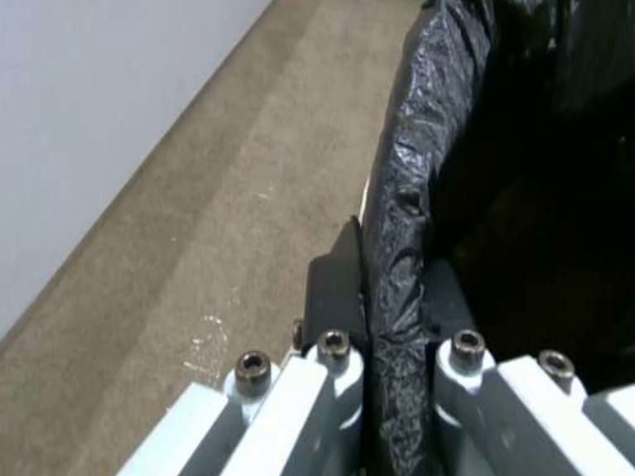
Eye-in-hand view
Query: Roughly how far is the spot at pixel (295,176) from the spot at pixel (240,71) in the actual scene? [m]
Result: I get 0.356 m.
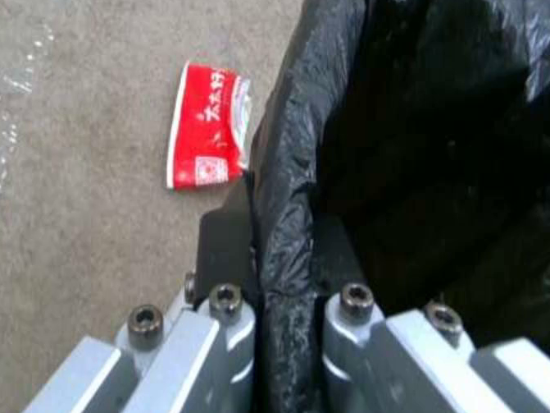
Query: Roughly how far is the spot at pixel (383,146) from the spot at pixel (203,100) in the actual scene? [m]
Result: I get 0.363 m.
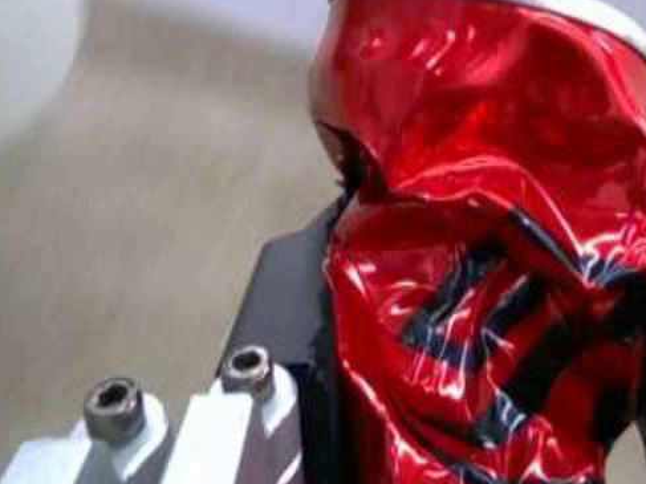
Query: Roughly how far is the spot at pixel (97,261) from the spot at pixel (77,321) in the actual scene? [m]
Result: I get 0.049 m.
